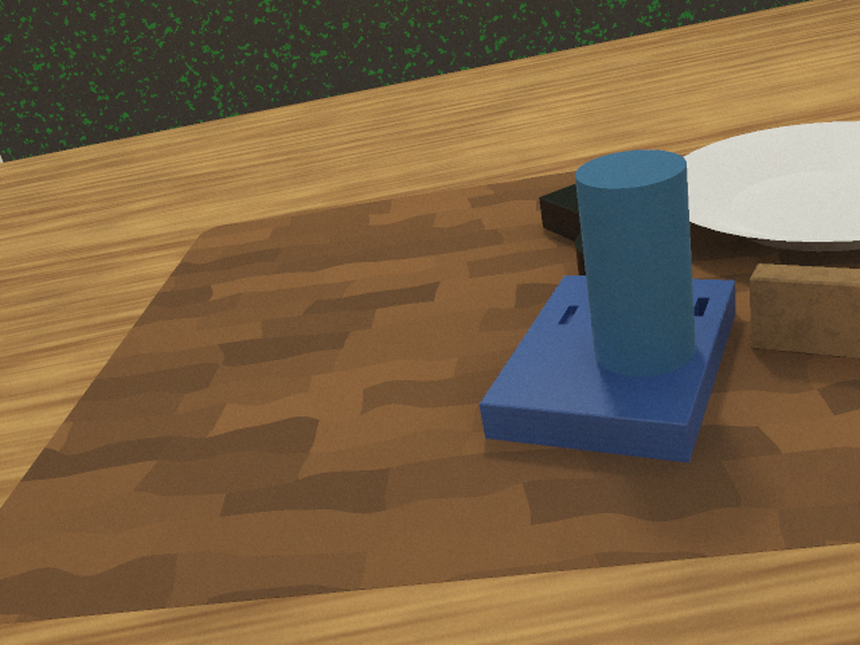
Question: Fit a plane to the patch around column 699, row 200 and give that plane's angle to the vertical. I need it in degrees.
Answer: Around 66°

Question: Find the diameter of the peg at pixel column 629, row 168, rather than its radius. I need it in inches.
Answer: Around 1.4 in

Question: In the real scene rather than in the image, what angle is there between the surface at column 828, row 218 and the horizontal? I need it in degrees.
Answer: Around 0°

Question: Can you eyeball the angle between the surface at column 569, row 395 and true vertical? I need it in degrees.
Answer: Around 90°

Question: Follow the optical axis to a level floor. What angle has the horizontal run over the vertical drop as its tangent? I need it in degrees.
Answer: Around 63°

